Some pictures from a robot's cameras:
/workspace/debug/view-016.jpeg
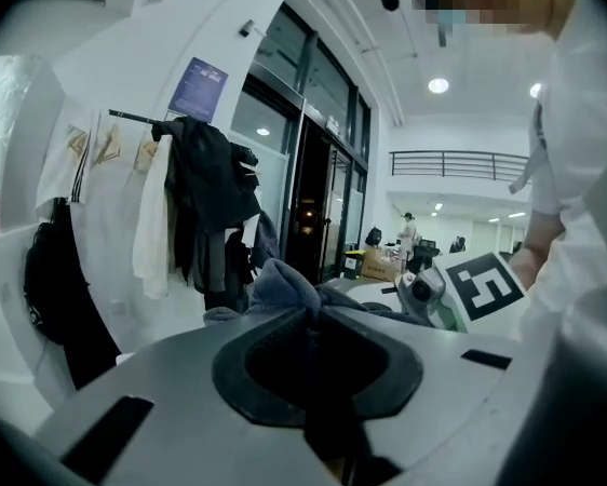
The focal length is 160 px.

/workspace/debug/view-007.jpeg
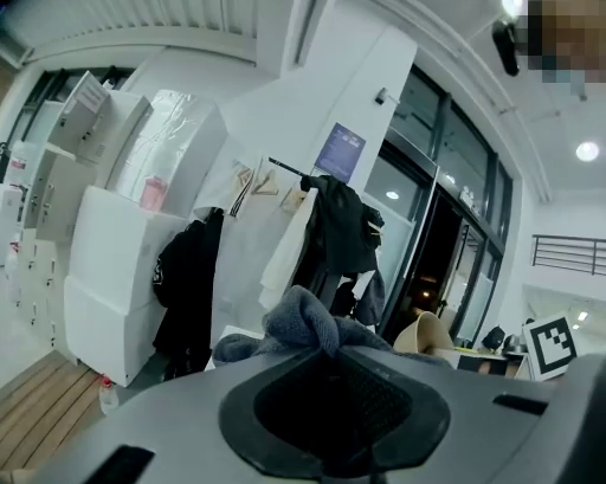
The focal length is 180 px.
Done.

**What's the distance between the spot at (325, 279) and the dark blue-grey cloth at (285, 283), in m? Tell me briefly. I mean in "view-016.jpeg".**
Close to 3.0 meters.

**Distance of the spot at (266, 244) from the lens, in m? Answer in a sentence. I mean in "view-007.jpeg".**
I'd say 1.3 meters.

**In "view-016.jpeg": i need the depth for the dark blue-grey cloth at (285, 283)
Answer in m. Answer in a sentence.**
The dark blue-grey cloth at (285, 283) sits about 0.1 meters away.

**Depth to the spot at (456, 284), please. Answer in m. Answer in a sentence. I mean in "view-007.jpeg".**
The depth is 2.0 meters.

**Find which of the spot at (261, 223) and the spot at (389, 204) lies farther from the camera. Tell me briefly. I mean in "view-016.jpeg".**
Farther: the spot at (389, 204)

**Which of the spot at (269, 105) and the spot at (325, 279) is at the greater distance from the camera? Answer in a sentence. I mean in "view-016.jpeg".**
The spot at (325, 279) is further away.

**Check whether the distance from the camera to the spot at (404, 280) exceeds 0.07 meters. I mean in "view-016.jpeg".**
Yep.

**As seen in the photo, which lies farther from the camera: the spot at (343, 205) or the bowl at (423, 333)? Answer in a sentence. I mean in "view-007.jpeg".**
That would be the spot at (343, 205).

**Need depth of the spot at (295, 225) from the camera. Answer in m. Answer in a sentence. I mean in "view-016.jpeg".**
It's 2.1 meters away.

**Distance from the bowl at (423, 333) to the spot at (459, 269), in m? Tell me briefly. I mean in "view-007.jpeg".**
Close to 2.8 meters.

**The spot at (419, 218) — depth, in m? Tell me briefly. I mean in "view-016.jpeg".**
4.5 meters or so.

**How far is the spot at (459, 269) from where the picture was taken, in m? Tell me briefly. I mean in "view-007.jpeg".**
Around 2.0 meters.

